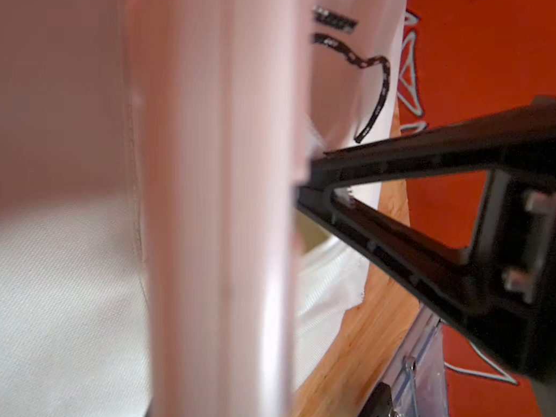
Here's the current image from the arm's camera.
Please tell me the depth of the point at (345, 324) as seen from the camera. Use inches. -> It's 15.7 inches away.
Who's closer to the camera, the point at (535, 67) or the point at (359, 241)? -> I'd say the point at (359, 241).
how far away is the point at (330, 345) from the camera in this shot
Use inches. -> The camera is 14.7 inches from the point at (330, 345).
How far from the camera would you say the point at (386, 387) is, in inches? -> I'd say 18.8 inches.
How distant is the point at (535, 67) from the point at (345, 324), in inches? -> Roughly 14.0 inches.
